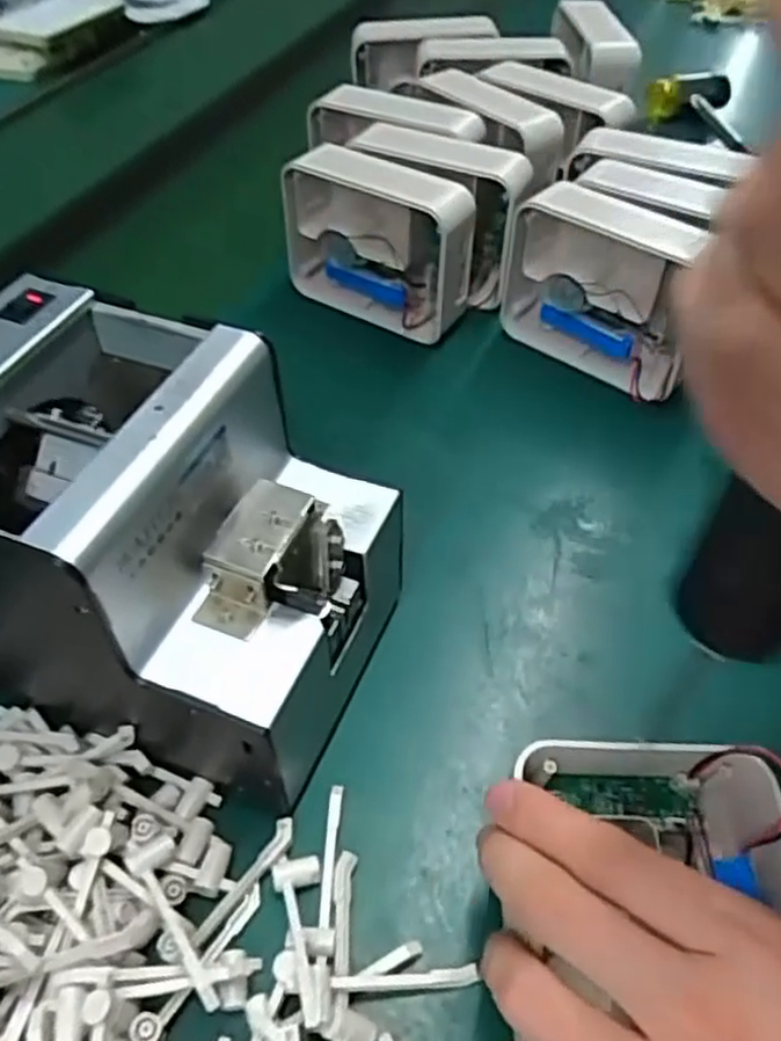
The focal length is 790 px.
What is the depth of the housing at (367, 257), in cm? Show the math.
Edges: (285, 164), (436, 343)
True size ≈ 15.8 cm
Size in pixels = sqrt((436 - 285)^2 + (343 - 164)^2) = 234 px
Depth = focal length * true size / size in pixels = 790 * 15.8 / 234 = 53.3 cm
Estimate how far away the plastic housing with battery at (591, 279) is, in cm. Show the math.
Edges: (500, 305), (679, 368)
True size ≈ 12.0 cm
Size in pixels = sqrt((679 - 500)^2 + (368 - 305)^2) = 190 px
Depth = focal length * true size / size in pixels = 790 * 12.0 / 190 = 49.9 cm
